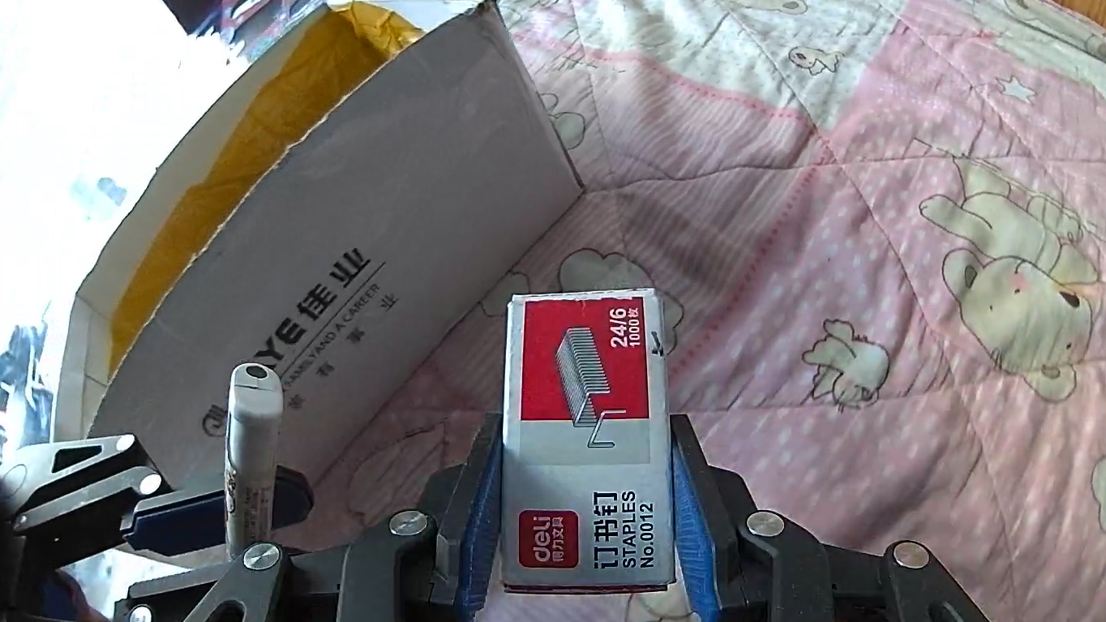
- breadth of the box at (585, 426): 1.4 in.
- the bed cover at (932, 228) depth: 7.2 in.
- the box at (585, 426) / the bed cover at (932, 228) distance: 7.3 in.
